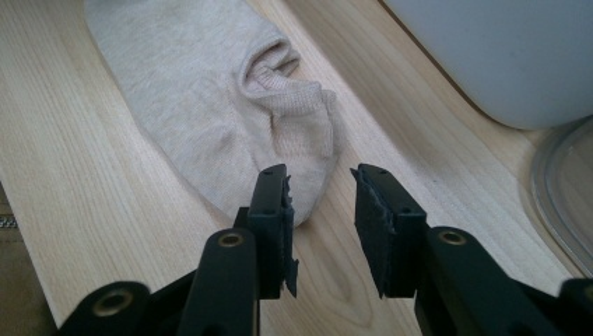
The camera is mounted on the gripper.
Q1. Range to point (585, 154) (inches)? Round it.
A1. 6

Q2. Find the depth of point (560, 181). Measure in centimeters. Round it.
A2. 14

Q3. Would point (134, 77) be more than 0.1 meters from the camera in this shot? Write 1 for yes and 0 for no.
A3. 1

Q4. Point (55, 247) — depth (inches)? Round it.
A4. 6

